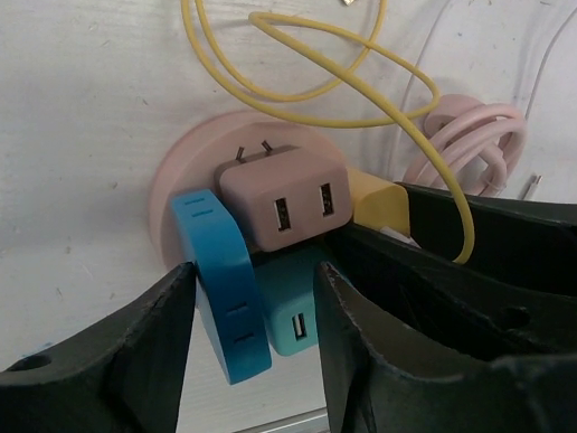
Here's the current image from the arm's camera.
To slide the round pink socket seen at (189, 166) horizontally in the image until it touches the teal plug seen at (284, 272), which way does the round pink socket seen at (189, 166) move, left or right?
right
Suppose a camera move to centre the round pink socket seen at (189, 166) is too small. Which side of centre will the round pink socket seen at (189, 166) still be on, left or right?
left
